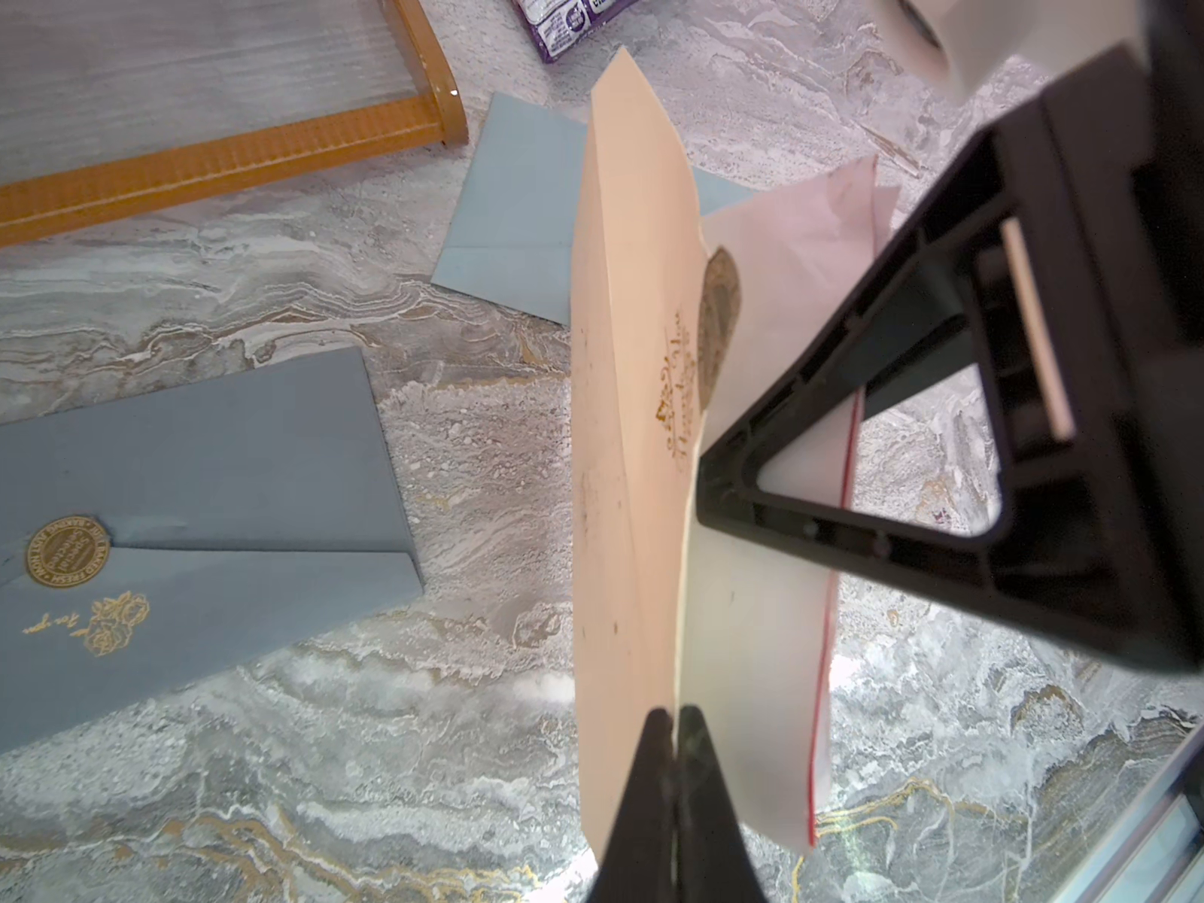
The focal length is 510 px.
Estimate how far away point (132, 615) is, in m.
0.19
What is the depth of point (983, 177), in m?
0.07
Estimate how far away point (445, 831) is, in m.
0.21
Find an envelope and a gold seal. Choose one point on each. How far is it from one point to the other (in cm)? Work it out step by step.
Envelope: at (226, 481), depth ≈ 20.7 cm
Gold seal: at (76, 553), depth ≈ 18.9 cm
Offset across the image ≈ 4.8 cm
Depth offset = 20.7 - 18.9 = 1.8 cm
Straight-line distance = √(offset across the image² + depth offset²) = √(4.8² + 1.8²) = 5.1 cm
